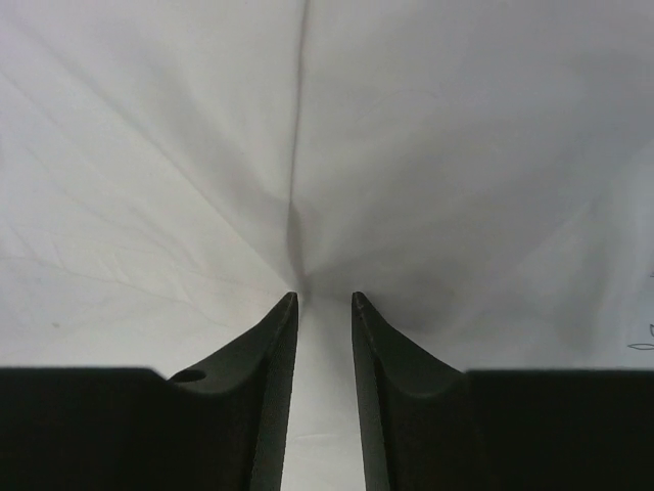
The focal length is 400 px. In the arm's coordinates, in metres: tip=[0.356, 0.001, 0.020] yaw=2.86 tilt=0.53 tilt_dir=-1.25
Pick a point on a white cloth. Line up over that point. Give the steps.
White cloth: at (441, 158)
Going straight down, the gripper lands at: (330, 290)
Offset right in the picture ≈ 0.036 m
Offset up in the picture ≈ 0.055 m
Picture right, in the arm's axes = (cos(yaw), sin(yaw)) = (cos(2.86), sin(2.86)) = (-0.961, 0.278)
Picture up, in the arm's axes = (-sin(yaw), cos(yaw)) = (-0.278, -0.961)
Move = offset right × picture right + offset up × picture up = 0.036 × (-0.961, 0.278) + 0.055 × (-0.278, -0.961) = (-0.050, -0.043) m
New position = tip + move = (0.356, 0.001) + (-0.050, -0.043) = (0.306, -0.042) m
Length of the move = √((-0.050)² + (-0.043)²) = 0.066 m
Lined up to begin with (within 0.02 m)? 0.066 ≥ 0.02, so no
